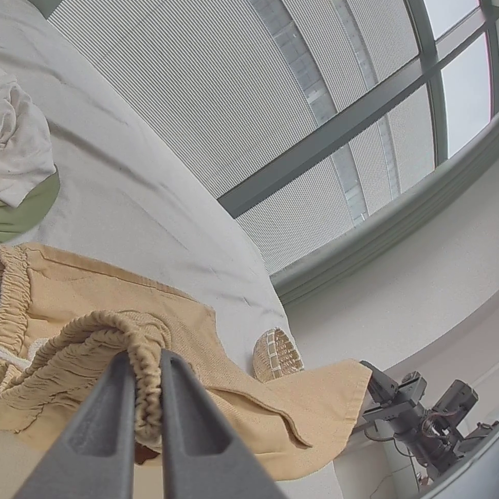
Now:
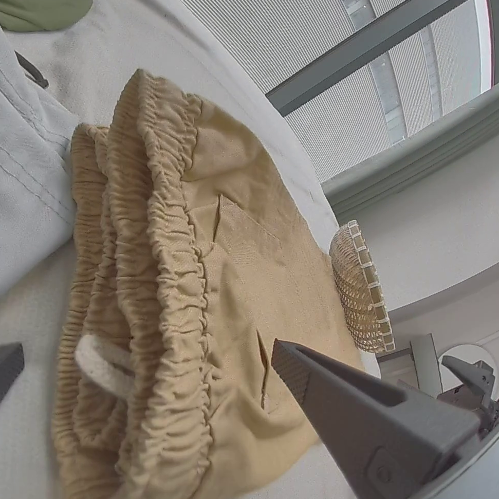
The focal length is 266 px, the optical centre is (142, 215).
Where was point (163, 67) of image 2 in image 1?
[111, 235]
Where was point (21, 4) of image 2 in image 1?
[9, 221]
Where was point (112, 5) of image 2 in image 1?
[74, 181]
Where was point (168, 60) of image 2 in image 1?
[114, 223]
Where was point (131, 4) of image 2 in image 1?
[92, 170]
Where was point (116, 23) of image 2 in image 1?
[76, 202]
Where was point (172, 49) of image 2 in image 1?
[120, 207]
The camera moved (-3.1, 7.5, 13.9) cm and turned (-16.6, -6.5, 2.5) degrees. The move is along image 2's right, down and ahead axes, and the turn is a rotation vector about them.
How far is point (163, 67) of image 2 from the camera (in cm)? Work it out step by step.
Same point in image 1: (111, 235)
Lens distortion: too large to triangulate
Depth ~ 27.7 cm
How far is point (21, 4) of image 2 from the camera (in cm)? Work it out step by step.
Same point in image 1: (9, 221)
Lens distortion: too large to triangulate
Depth ~ 14.0 cm
